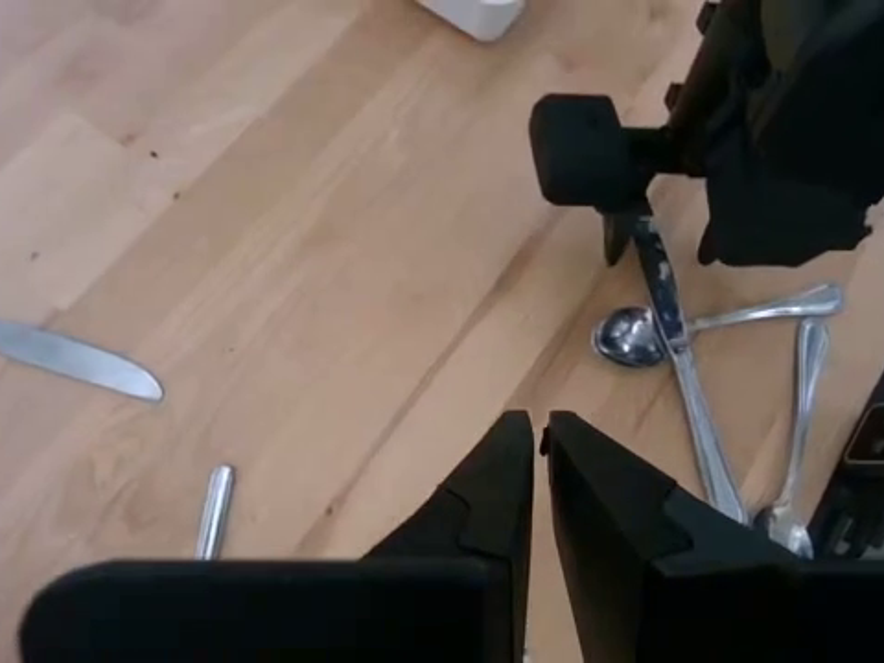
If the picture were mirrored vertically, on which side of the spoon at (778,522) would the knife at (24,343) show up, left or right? left
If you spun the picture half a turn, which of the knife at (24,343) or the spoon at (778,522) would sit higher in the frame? the spoon
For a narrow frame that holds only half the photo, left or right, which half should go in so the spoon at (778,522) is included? right
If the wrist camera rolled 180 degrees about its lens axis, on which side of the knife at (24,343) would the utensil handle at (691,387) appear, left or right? left
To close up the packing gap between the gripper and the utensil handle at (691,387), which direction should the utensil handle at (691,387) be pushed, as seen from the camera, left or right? left
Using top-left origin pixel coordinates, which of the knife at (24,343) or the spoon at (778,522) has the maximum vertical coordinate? the spoon
